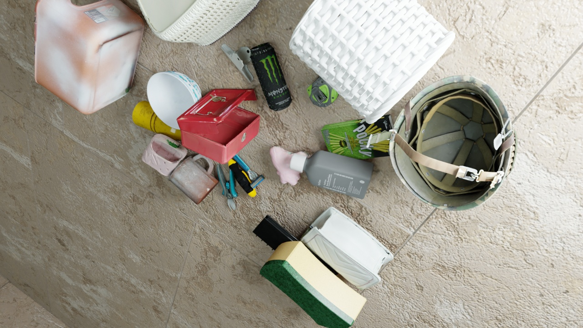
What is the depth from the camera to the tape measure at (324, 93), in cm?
84.8
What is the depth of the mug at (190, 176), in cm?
113.6
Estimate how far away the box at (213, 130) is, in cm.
94.3
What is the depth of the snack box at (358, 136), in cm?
87.3
